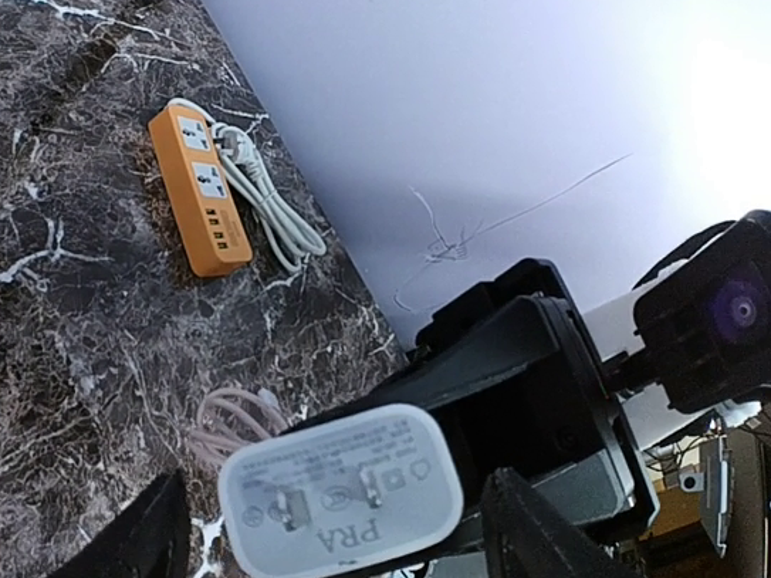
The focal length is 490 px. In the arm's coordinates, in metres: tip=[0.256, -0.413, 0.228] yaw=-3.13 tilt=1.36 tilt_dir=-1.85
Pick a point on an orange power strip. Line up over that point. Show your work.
Orange power strip: at (215, 239)
Where the gripper would land: (341, 500)
Offset right in the image ≈ 0.075 m (measured parallel to the ground, though from here the point appears left of the landing spot)
Offset up in the image ≈ 0.253 m
Image right, in the arm's axes = (cos(yaw), sin(yaw)) = (cos(-3.13), sin(-3.13)) = (-1.000, -0.012)
Image up, in the arm's axes = (-sin(yaw), cos(yaw)) = (0.012, -1.000)
Move = offset right * image right + offset up * image up = 0.075 * (-1.000, -0.012) + 0.253 * (0.012, -1.000) = (-0.072, -0.254) m
Goal = tip + move = (0.256, -0.413) + (-0.072, -0.254) = (0.184, -0.667) m
Length of the move = sqrt((-0.072)^2 + (-0.254)^2) = 0.264 m
Lined up before moving (within 0.02 m)? 0.264 >= 0.02, so no
